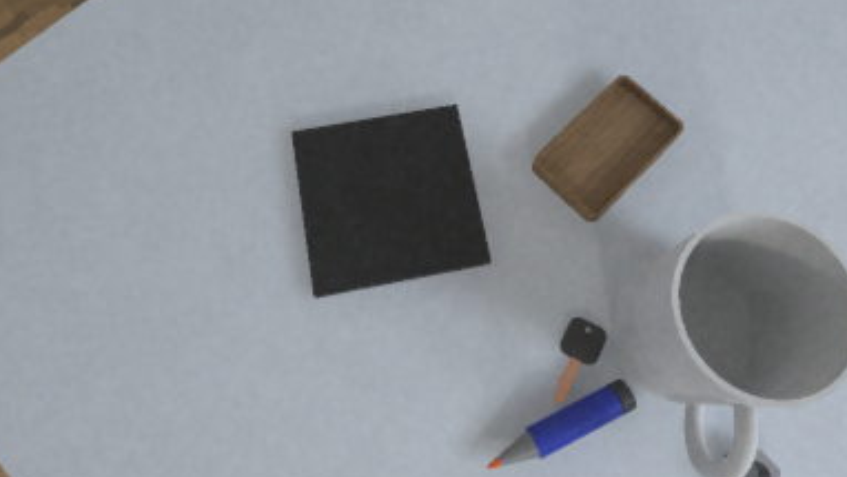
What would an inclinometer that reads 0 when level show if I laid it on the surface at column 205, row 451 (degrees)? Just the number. 0
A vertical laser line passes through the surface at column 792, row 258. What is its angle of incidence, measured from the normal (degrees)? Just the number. 90
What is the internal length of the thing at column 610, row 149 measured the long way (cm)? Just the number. 8.5
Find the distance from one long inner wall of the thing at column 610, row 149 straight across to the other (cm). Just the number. 5.0
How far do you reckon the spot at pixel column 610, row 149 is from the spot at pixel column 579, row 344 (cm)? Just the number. 12.7
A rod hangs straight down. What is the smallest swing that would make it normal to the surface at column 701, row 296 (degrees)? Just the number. 0
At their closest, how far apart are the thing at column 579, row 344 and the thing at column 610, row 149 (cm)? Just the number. 6.0
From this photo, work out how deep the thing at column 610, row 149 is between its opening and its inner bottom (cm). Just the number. 1.0
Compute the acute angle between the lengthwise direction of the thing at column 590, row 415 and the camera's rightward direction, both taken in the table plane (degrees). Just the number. 25
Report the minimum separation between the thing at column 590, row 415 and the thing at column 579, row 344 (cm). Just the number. 0.4
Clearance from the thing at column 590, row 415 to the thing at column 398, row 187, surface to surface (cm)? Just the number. 9.2
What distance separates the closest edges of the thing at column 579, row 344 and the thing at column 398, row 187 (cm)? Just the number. 5.8
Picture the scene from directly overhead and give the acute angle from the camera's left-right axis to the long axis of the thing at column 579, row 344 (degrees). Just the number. 62
